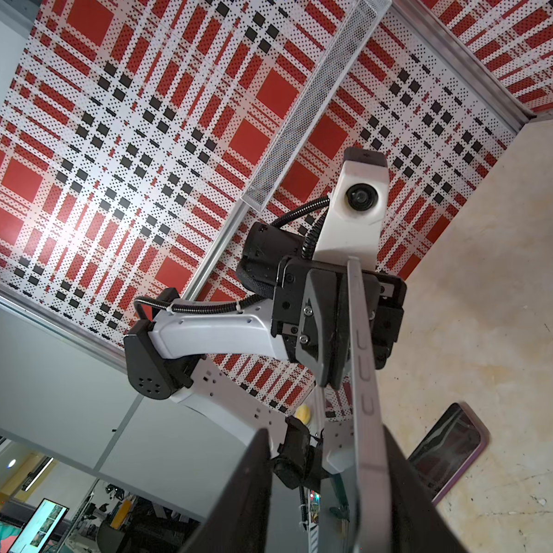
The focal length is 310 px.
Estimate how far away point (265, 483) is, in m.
0.082
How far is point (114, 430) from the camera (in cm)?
91.9
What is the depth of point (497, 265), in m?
0.525
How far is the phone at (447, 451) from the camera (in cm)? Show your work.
Real size ≈ 6.6 cm
Edge pixels: (427, 434), (467, 468)
Size in the image = sqrt((467 - 427)^2 + (468 - 434)^2) = 52 px
Distance from the camera = focal length * real size / size in the image = 310 * 6.6 / 52 = 39.3 cm
